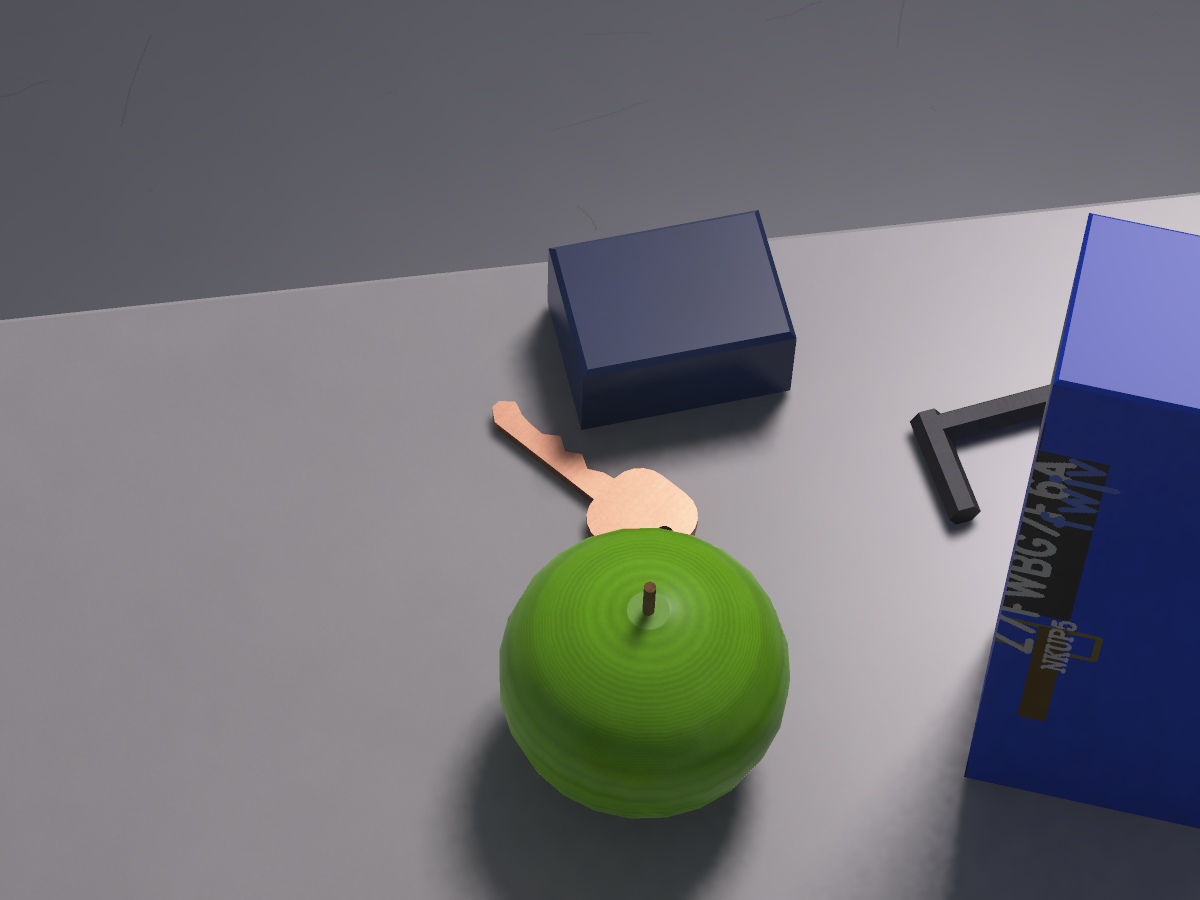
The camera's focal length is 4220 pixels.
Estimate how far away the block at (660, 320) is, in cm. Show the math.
Physical size ≈ 5.1 cm
Opposite edges: (558, 340), (784, 297)
Size in the image = √((784 - 558)² + (340 - 297)²) = 230 px
Depth = focal length · physical size / size in the image = 4220 · 5.1 / 230 = 93.6 cm
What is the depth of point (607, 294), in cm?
93.5
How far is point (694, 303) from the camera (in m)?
0.93
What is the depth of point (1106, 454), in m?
0.78
